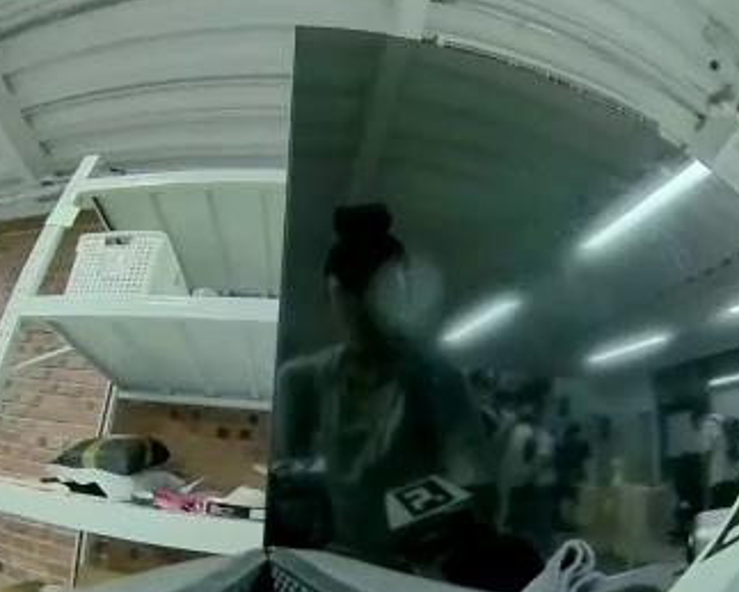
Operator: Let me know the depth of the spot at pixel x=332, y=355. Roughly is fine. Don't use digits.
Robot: Twenty-two centimetres
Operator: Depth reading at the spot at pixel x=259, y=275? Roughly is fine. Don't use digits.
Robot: One hundred twenty-two centimetres
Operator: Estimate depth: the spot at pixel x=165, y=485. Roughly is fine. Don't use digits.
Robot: Seventy-six centimetres
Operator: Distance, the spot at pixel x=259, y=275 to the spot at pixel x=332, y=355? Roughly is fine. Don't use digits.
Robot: One hundred seven centimetres
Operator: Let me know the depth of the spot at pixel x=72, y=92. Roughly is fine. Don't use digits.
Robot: One hundred thirty-three centimetres
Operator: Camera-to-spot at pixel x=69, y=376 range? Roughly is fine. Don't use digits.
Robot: One hundred one centimetres
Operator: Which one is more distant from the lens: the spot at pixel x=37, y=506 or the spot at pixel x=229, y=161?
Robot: The spot at pixel x=229, y=161
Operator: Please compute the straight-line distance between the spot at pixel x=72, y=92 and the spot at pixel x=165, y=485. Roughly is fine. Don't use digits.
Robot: Two hundred three centimetres
